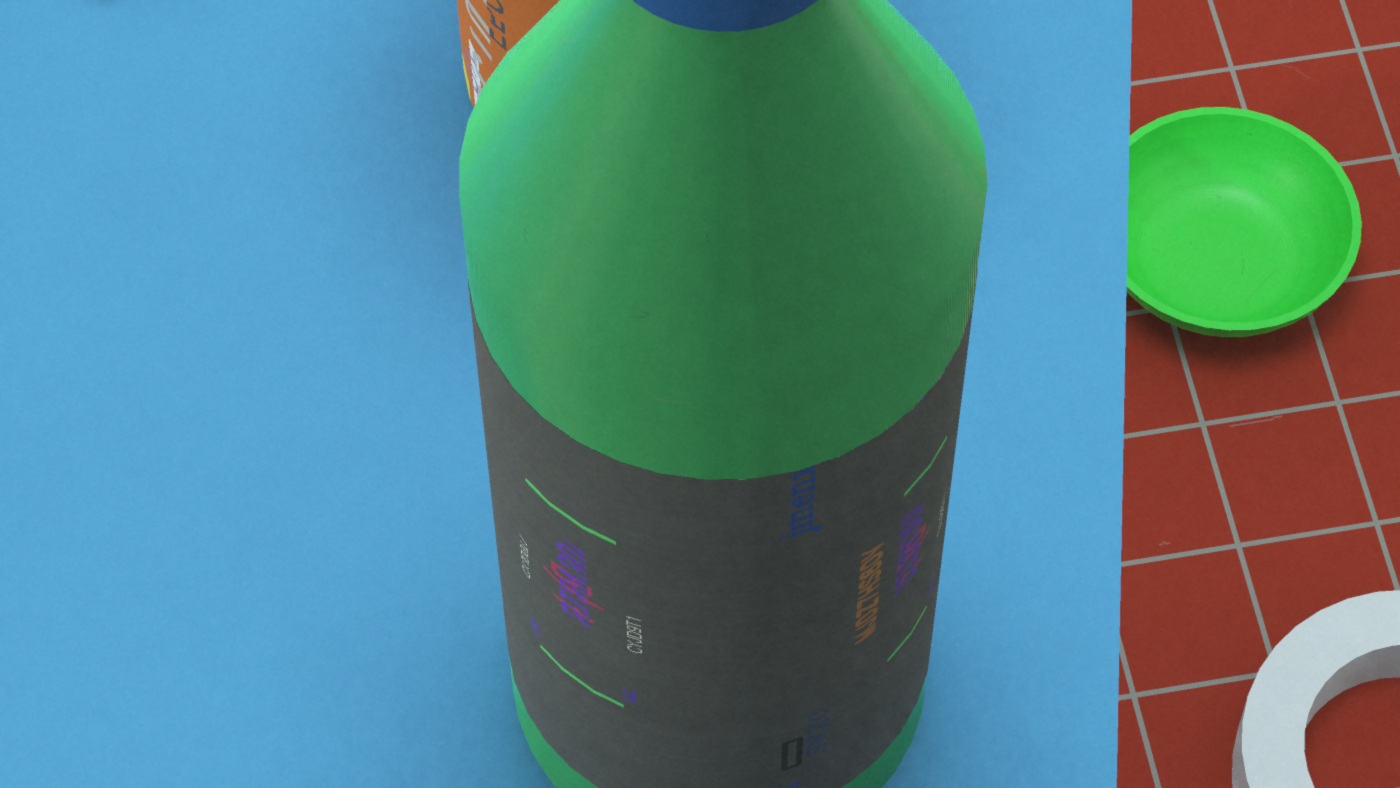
The distance from the camera to point [246, 642] is 57.5cm.
Along the optical axis, the bowl seen at [1235, 222] is offset behind point [15, 305] by 60.7cm.
As far as I can tell, point [1130, 198] is 121.2cm from the camera.
The bowl seen at [1235, 222] and point [246, 642] sit about 70.1cm from each other.
Point [15, 305] and point [1237, 235] are 68.0cm apart.
The extra depth of point [1237, 235] over point [57, 508] is 62.5cm.
